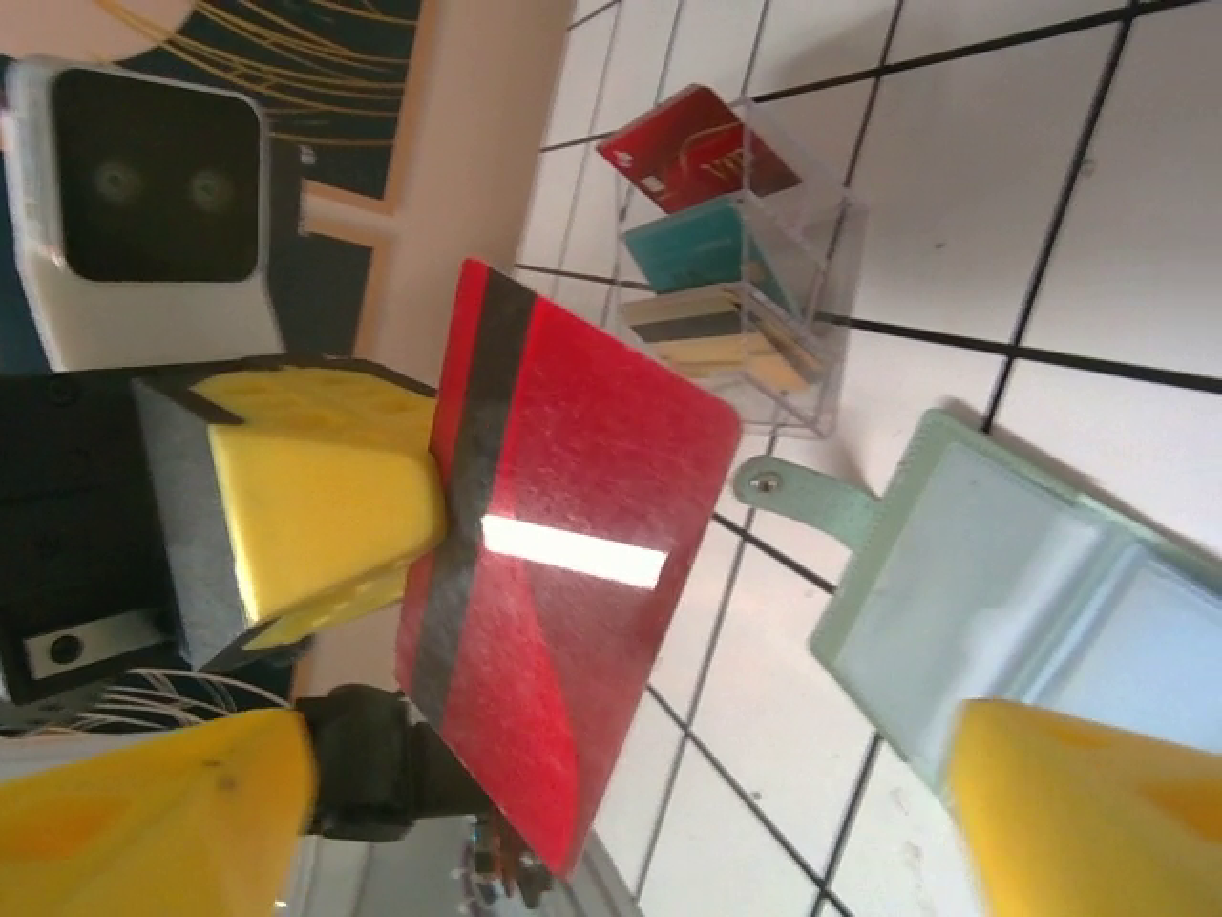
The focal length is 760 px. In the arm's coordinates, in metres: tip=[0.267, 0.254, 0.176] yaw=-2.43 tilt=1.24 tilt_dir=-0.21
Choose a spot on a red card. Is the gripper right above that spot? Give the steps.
Red card: pixel (571, 574)
Spot straight below the gripper: right of the image
Error right in the image ≈ -0.010 m
Error up in the image ≈ 0.024 m
Image right, in the arm's axes = (cos(yaw), sin(yaw)) = (cos(-2.43), sin(-2.43)) = (-0.757, -0.653)
Image up, in the arm's axes = (-sin(yaw), cos(yaw)) = (0.653, -0.757)
Move = error right × image right + error up × image up = -0.010 × (-0.757, -0.653) + 0.024 × (0.653, -0.757) = (0.023, -0.012) m
Target = tip + move = (0.267, 0.254) + (0.023, -0.012) = (0.290, 0.242) m
Length of the move = √(0.023² + (-0.012)²) = 0.026 m
Lined up (within 0.02 m)? 0.026 ≥ 0.02, so no
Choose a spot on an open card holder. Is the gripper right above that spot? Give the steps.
Open card holder: pixel (993, 595)
Spot straight below the gripper: right of the image
Error right in the image ≈ -0.055 m
Error up in the image ≈ 0.045 m
Image right, in the arm's axes = (cos(yaw), sin(yaw)) = (cos(-2.43), sin(-2.43)) = (-0.757, -0.653)
Image up, in the arm's axes = (-sin(yaw), cos(yaw)) = (0.653, -0.757)
Move = error right × image right + error up × image up = -0.055 × (-0.757, -0.653) + 0.045 × (0.653, -0.757) = (0.071, 0.002) m
Target = tip + move = (0.267, 0.254) + (0.071, 0.002) = (0.338, 0.256) m
Length of the move = √(0.071² + 0.002²) = 0.071 m
Lined up (within 0.02 m)? 0.071 ≥ 0.02, so no
